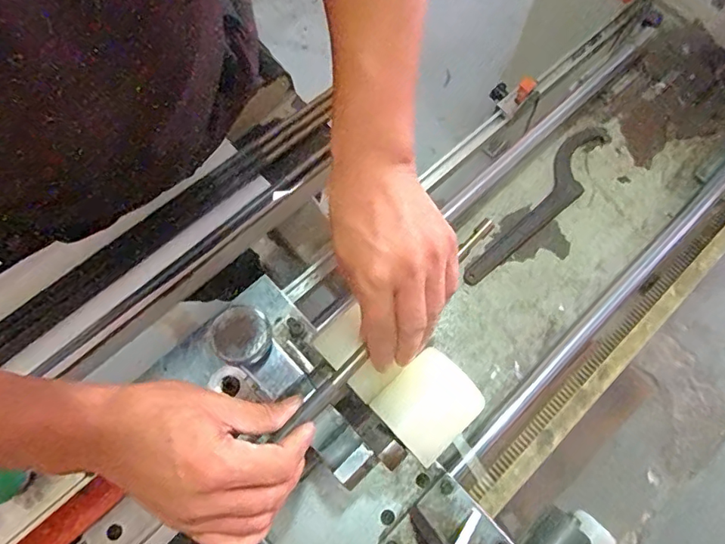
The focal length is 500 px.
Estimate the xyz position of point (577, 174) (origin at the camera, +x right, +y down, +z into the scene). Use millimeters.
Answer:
(320, -146, 717)

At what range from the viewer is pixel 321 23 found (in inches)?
64.07

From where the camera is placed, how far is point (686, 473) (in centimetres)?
119.5

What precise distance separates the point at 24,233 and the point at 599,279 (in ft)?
2.190

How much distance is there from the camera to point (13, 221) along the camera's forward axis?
0.496m

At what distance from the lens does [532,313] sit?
66.9 cm

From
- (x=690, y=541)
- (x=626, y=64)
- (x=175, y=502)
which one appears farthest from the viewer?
(x=690, y=541)

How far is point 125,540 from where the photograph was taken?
0.527m

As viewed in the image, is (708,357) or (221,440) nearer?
(221,440)

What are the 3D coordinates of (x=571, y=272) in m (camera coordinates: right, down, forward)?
(0.294, 0.000, 0.679)

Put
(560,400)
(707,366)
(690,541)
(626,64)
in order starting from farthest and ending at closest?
(707,366) > (690,541) > (626,64) > (560,400)

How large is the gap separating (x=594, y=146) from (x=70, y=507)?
0.842 meters

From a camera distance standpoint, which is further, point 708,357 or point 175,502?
point 708,357

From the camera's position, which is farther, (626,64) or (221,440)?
(626,64)

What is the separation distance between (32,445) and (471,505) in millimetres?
386

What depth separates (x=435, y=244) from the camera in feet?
1.156

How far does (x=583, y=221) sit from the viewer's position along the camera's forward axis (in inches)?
27.50

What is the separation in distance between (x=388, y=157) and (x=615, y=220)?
484 mm

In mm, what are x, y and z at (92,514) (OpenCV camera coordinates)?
(-320, 290, 651)

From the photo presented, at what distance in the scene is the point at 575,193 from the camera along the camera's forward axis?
0.711 metres

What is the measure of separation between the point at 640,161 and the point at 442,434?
0.568 m

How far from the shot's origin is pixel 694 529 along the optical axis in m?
1.164

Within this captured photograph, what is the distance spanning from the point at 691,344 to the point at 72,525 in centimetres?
140.2
